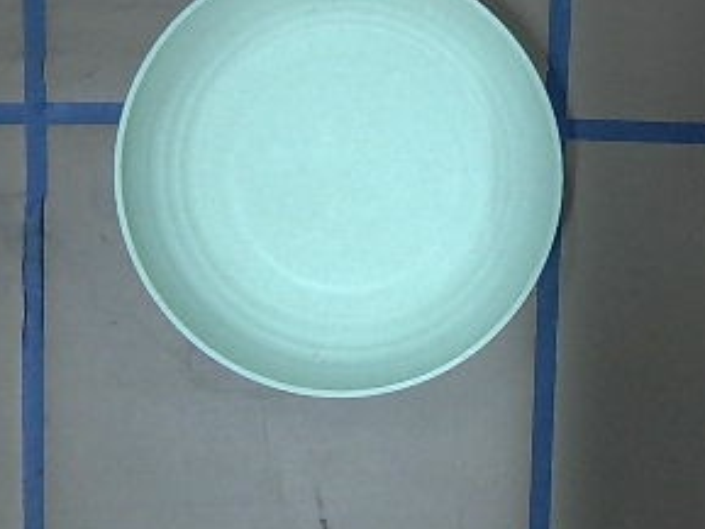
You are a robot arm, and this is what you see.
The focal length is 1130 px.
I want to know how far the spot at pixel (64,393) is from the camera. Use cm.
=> 57.1 cm.
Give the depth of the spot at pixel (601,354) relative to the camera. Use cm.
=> 53.3 cm.
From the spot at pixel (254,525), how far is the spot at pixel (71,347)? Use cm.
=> 12.2 cm.
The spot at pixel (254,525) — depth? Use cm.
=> 57.0 cm.
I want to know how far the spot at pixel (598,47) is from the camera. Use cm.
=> 51.0 cm.
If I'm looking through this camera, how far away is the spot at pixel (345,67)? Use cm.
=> 52.4 cm.
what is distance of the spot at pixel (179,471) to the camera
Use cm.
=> 57.0 cm.
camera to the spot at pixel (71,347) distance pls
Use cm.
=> 56.7 cm.
